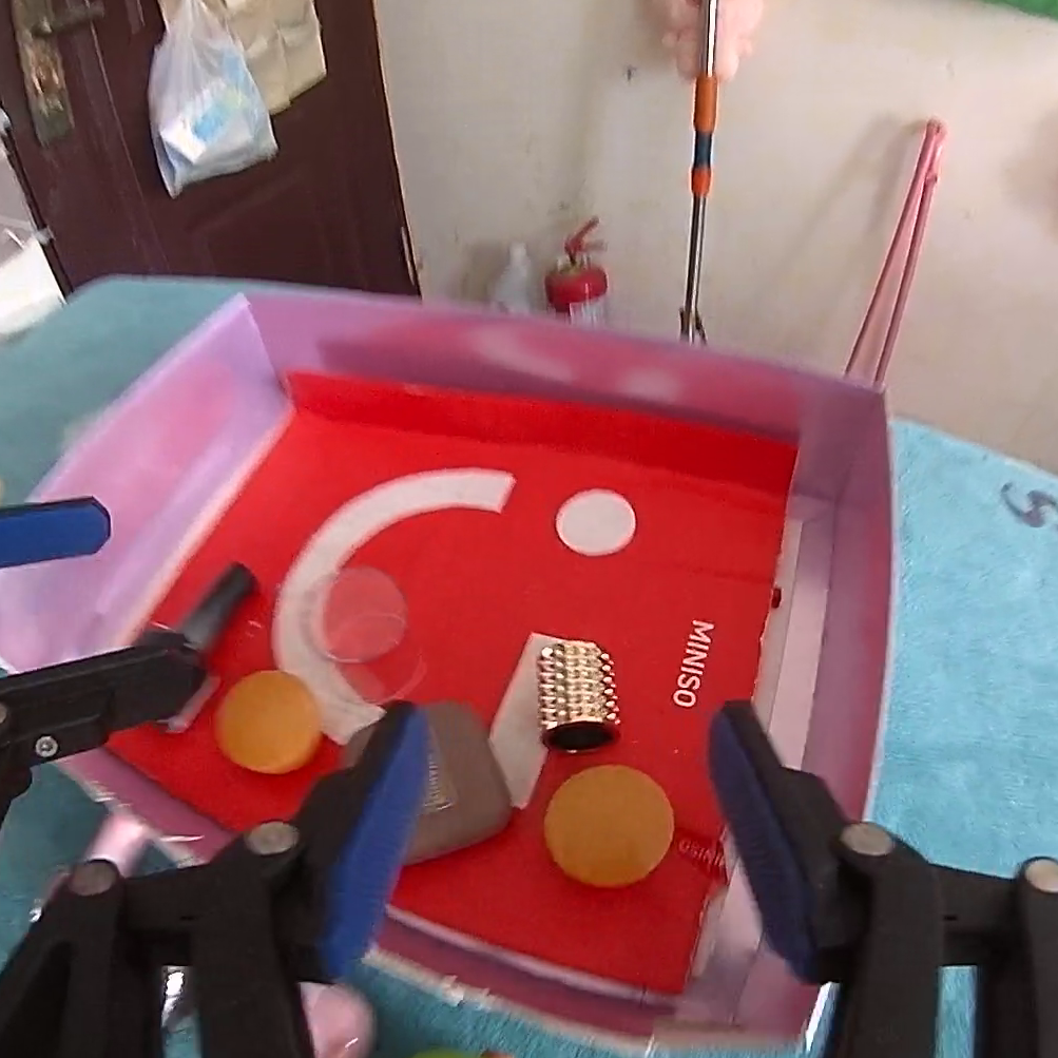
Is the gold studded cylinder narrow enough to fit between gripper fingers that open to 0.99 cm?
No.
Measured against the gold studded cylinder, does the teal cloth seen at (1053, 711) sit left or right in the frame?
Right.
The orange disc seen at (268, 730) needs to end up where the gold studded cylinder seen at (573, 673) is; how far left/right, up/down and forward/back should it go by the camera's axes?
Right by 10.3 cm; up by 2.3 cm; forward by 0.3 cm.
